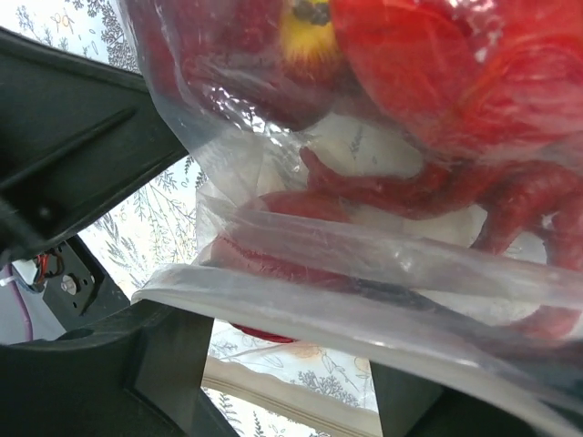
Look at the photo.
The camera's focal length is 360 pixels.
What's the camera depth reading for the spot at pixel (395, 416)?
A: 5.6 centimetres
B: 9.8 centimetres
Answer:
B
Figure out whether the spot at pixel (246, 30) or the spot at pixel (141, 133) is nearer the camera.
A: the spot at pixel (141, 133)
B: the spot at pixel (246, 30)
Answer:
B
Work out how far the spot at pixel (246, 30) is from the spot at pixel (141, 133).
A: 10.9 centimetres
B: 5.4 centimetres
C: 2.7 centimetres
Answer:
B
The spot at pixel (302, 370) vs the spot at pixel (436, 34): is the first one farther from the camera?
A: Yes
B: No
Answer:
A
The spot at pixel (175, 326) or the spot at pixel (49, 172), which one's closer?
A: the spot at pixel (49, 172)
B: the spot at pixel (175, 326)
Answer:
B
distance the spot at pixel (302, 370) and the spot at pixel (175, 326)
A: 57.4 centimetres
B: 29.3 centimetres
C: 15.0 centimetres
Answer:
C
